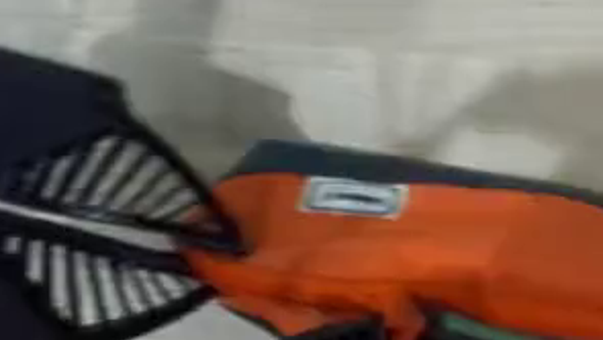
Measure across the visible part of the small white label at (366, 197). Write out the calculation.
Physical size ~ 3.8 cm
Opposite edges: (304, 193), (406, 201)
Size in the image = sqrt((406 - 304)**2 + (201 - 193)**2) = 102 px
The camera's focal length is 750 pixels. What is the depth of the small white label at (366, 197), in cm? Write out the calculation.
Depth = focal length * physical size / size in the image = 750 * 3.8 / 102 = 27.9 cm
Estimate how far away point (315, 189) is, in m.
0.279
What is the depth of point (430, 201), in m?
0.271
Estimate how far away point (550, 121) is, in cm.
30.4
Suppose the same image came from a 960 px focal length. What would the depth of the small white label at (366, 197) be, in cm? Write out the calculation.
Depth = focal length * physical size / size in the image = 960 * 3.8 / 102 = 35.8 cm
